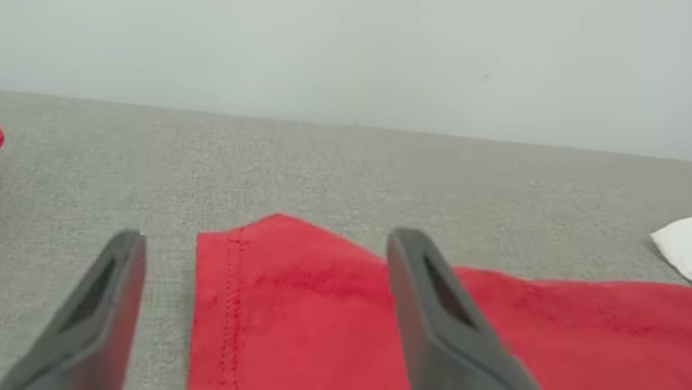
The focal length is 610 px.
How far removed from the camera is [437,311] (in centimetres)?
8.7

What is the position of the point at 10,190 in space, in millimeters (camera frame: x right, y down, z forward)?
(-159, -2, 271)

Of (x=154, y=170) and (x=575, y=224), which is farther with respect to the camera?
(x=575, y=224)

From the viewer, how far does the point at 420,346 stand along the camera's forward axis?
0.09 m

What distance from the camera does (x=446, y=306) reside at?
0.09m

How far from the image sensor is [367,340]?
0.23 m

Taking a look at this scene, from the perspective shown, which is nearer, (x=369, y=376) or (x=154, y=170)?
(x=369, y=376)

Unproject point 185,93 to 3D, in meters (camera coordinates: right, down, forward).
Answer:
(-0.147, -0.093, 0.541)

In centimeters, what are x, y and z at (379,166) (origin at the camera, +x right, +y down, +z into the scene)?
(1.8, -1.7, 37.4)

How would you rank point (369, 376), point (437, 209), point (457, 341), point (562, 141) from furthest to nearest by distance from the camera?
point (562, 141), point (437, 209), point (369, 376), point (457, 341)

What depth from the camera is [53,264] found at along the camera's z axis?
237 millimetres

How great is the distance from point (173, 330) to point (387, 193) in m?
0.16

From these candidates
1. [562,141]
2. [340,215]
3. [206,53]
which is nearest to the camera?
[340,215]

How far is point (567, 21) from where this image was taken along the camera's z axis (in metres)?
0.59

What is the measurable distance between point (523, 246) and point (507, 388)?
0.858 feet

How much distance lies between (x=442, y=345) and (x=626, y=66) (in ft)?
2.03

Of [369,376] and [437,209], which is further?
[437,209]

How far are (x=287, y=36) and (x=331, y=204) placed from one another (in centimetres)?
26.3

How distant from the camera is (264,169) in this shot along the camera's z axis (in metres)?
0.34

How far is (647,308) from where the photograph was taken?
0.28 m

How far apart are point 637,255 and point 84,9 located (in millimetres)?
438

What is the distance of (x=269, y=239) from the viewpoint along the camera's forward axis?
9.19 inches

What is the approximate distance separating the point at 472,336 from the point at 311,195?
0.803 ft
